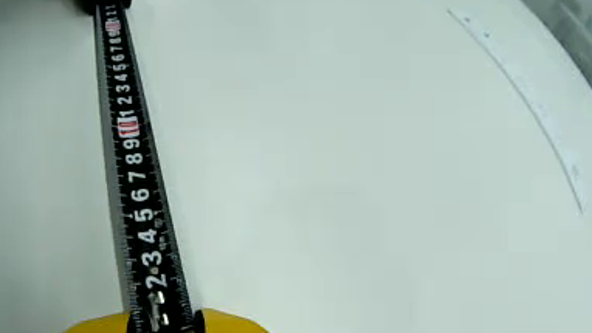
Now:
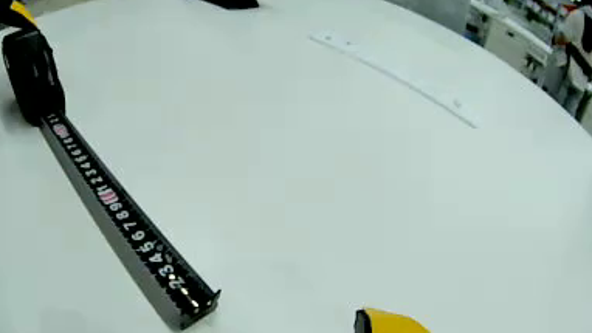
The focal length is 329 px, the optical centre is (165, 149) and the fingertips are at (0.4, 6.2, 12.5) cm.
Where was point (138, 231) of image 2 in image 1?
[143, 189]
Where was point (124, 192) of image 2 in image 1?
[148, 128]
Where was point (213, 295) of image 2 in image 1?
[190, 319]
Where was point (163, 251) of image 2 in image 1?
[160, 230]
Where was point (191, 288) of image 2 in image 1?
[170, 298]
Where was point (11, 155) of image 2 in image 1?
[57, 46]
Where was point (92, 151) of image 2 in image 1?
[135, 60]
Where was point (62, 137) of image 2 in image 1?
[111, 35]
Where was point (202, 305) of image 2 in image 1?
[173, 327]
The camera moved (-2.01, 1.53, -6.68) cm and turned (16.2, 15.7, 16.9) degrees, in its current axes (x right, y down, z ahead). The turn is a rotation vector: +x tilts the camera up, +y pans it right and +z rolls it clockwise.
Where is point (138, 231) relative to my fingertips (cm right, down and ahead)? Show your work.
Match in image 1: (143, 189)
Lens distortion: small
Without the rotation = (143, 189) rotated by (-16.2, -15.7, -16.9) degrees = (73, 314)
Parallax in y = 314 − 231 = 83 px
Pixels from centre = 314 − 149 = 165 px
Depth = (focal length × move down − pixels from centre × move ahead) ÷ parallax = (329 × 1.53 − 165 × (-6.68)) ÷ 83 = (503.37 − (-1102.2)) ÷ 83 = 1605.57 ÷ 83 = 19.3 cm
Right of the camera = (x − centre x) × depth ÷ focal length = (138 − 165) × 19.3 ÷ 329 = -1.6 cm
Down from the camera = (y − centre y) × depth ÷ focal length = (231 − 149) × 19.3 ÷ 329 = 4.8 cm
From the fingertips = (right, down, depth) − fingertips = (-1.6, 4.8, 19.3) − (0.4, 6.2, 12.5) = (-2.0, -1.4, 6.8) cm
Between the fingers? no
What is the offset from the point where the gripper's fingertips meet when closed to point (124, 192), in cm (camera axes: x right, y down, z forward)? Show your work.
Match in image 1: (148, 128)
Lens distortion: small
Without the rotation = (148, 128) rotated by (-16.2, -15.7, -16.9) degrees = (62, 243)
Parallax in x = 62 − 124 = -62 px
Pixels from centre = 62 − 165 = -103 px
Depth = (focal length × move right − pixels from centre × move ahead) ÷ parallax = (329 × (-2.01) − (-103) × (-6.68)) ÷ (-62) = (-661.29 − 688.04) ÷ (-62) = -1349.33 ÷ (-62) = 21.8 cm
Right of the camera = (x − centre x) × depth ÷ focal length = (124 − 165) × 21.8 ÷ 329 = -2.7 cm
Down from the camera = (y − centre y) × depth ÷ focal length = (192 − 149) × 21.8 ÷ 329 = 2.8 cm
From the fingertips = (right, down, depth) − fingertips = (-2.7, 2.8, 21.8) − (0.4, 6.2, 12.5) = (-3.1, -3.4, 9.3) cm
Between the fingers? no
